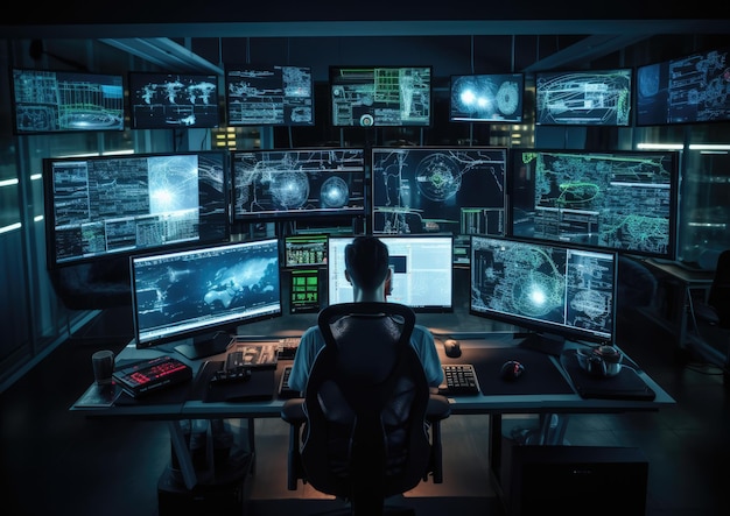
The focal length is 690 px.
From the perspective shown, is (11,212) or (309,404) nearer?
(309,404)

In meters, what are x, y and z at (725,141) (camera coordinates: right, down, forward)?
(2.67, -0.86, 5.11)

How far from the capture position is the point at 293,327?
3.75 meters

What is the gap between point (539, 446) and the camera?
2.67 metres

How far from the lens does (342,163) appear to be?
358 centimetres

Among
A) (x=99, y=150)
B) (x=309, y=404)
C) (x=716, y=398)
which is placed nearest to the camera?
(x=309, y=404)

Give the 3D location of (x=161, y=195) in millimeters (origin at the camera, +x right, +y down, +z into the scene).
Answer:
(-1006, -311, 3410)

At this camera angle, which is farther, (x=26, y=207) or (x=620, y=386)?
(x=26, y=207)

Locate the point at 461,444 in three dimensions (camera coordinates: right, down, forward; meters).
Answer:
(0.50, 0.96, 3.57)

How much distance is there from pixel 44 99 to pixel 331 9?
7.67 ft

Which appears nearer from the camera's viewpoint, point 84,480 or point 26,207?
point 84,480

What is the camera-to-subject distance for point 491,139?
364 inches

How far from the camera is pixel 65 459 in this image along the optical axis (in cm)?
346

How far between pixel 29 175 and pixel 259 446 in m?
2.70

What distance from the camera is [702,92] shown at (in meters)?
4.20

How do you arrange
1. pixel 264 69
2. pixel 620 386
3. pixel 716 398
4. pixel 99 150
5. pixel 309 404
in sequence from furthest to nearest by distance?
pixel 99 150
pixel 264 69
pixel 716 398
pixel 620 386
pixel 309 404

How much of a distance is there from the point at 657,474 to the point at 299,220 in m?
2.15

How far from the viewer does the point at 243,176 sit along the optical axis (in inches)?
137

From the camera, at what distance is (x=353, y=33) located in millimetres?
3553

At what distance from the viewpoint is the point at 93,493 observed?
10.3ft

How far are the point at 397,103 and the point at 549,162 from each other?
1.60m

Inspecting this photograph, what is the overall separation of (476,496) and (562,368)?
0.76 m

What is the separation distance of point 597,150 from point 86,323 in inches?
173
